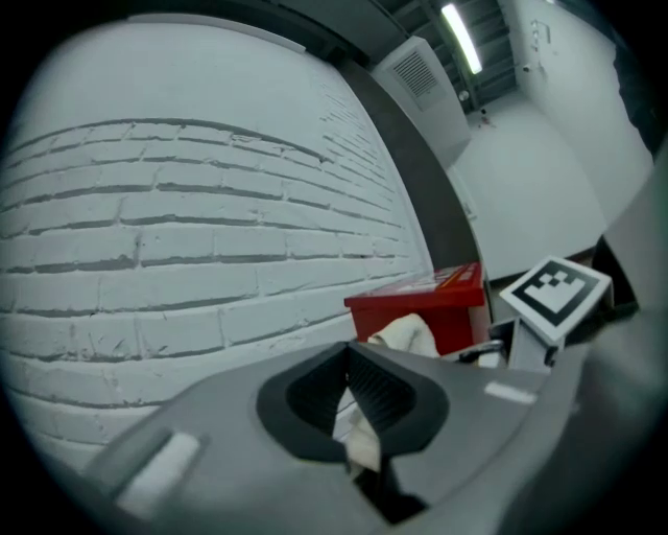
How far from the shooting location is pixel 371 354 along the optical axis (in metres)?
0.08

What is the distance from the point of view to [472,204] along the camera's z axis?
2315mm

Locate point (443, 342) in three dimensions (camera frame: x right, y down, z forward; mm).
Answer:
(125, 92, 157)

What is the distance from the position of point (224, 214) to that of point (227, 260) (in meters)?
0.08

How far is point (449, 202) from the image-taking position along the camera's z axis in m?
0.55

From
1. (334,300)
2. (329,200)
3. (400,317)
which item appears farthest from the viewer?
(329,200)

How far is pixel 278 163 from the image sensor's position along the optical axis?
1.008 ft

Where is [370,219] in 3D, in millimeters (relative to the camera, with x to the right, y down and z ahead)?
(96, -140, 466)

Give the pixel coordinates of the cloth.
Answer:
(406,333)

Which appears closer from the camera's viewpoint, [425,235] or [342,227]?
[342,227]

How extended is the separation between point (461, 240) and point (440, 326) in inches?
21.46

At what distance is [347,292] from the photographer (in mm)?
332

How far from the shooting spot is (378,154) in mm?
704

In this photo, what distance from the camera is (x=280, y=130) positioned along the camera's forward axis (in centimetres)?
33.5

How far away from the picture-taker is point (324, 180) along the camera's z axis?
0.39 m

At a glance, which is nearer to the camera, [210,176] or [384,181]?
[210,176]

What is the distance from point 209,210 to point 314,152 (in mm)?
337

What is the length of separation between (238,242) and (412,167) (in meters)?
0.80
